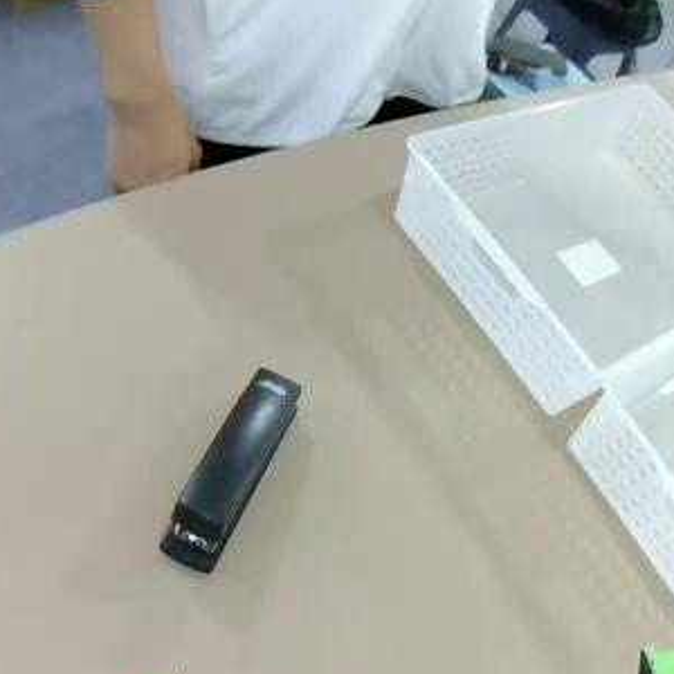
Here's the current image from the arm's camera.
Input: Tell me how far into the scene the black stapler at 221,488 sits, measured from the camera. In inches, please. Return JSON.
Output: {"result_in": 16.2}
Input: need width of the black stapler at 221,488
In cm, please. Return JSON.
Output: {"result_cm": 3.1}
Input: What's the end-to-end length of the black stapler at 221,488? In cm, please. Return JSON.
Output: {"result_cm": 11.9}
